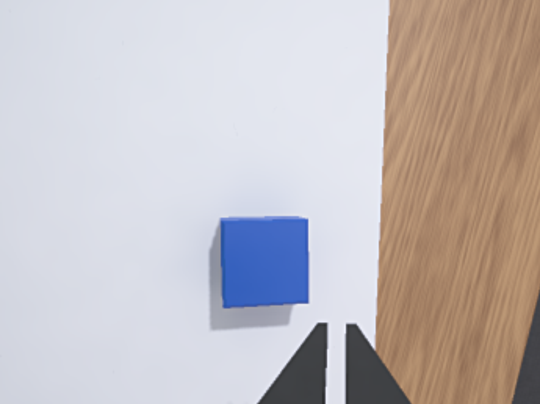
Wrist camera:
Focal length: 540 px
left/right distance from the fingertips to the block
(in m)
left: 0.034
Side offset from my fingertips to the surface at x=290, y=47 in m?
left: 0.026
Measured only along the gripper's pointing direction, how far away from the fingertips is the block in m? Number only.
0.098
